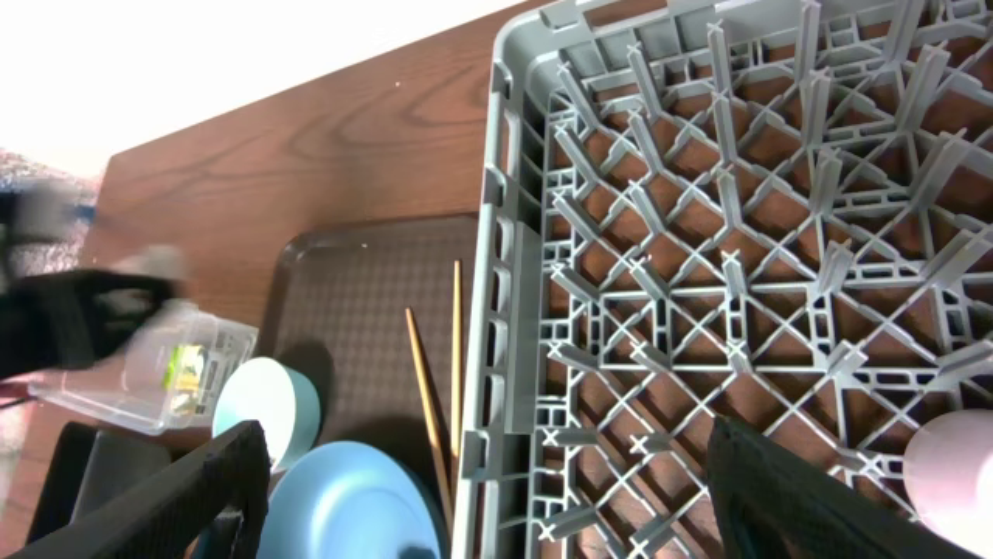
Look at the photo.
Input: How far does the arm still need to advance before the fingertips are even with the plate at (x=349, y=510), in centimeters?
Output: 25.5 centimeters along the approach axis.
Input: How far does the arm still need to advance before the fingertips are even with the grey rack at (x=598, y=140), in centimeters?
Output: 37.9 centimeters along the approach axis.
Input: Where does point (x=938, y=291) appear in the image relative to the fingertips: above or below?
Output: Point (x=938, y=291) appears above the fingertips in the image.
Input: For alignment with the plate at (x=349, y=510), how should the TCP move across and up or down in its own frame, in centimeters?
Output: It's 13.1 centimeters left and 31.2 centimeters down in the gripper's frame.
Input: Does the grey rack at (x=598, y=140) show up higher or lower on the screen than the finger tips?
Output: In the 2D image, the grey rack at (x=598, y=140) appears higher than the finger tips.
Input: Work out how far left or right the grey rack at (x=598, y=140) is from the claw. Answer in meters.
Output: 0.090 meters right or so.
